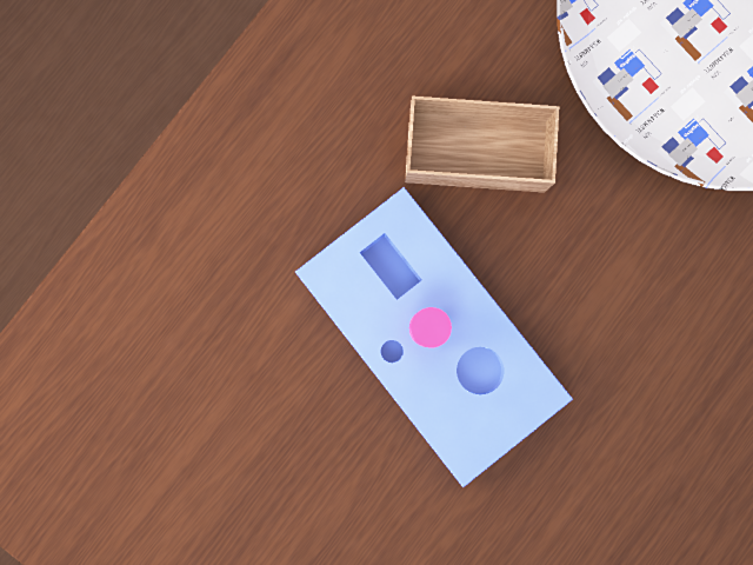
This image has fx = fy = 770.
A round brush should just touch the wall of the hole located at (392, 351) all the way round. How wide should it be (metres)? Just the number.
0.015
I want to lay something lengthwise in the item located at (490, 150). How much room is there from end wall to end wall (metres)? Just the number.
0.095
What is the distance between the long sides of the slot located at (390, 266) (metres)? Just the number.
0.022
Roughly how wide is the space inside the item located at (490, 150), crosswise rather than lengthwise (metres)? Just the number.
0.048
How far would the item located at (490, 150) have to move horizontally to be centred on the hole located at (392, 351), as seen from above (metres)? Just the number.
0.154
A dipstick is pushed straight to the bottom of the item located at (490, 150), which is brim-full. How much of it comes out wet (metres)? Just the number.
0.031
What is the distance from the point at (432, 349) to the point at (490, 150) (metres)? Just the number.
0.148
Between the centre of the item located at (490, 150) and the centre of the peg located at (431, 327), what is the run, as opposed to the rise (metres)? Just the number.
0.131
